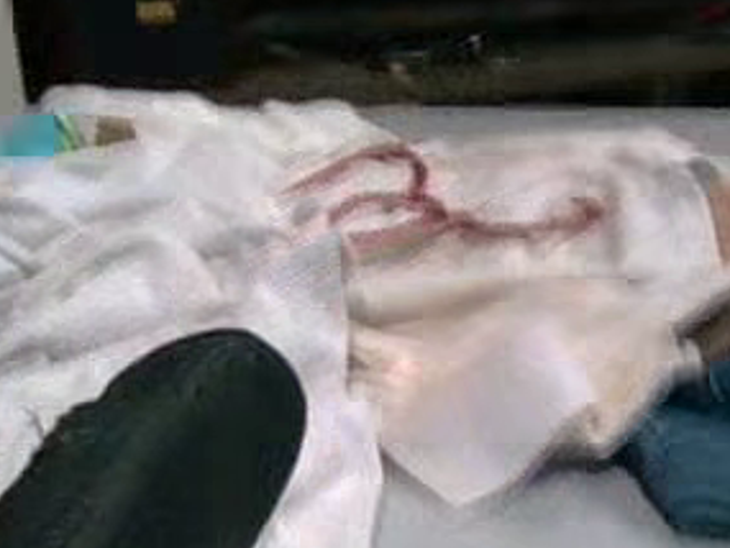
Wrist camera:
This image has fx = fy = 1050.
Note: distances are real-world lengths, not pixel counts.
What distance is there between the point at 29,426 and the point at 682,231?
About 274 mm

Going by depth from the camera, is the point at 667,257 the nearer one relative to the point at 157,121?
Yes

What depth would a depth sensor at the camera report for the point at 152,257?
About 412 mm

